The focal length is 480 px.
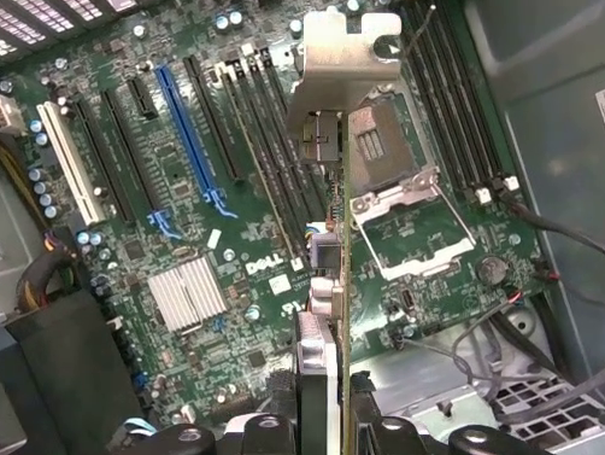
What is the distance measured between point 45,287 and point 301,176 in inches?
6.93

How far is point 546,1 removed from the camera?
0.253 meters

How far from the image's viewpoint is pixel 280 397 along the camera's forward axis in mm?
136

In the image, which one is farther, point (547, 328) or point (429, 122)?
point (547, 328)

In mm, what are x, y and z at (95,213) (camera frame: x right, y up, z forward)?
(-140, 10, 317)

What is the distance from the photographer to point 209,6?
326 mm

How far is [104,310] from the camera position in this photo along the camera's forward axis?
33.1cm

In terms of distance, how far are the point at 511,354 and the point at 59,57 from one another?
15.61 inches

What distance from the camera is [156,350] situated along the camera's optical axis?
0.339 metres

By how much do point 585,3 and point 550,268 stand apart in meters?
0.181

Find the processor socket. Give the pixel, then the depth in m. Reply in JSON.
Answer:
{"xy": [381, 147], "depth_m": 0.334}

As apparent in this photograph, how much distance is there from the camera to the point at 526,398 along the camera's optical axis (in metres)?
0.336

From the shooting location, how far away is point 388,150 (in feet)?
1.096

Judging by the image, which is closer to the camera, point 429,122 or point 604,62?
point 604,62

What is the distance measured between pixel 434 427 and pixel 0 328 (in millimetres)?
233

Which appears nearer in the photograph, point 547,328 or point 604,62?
point 604,62

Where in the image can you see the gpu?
(324, 310)

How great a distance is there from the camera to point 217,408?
1.123 ft

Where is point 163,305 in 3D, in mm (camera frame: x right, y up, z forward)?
(-97, -55, 327)
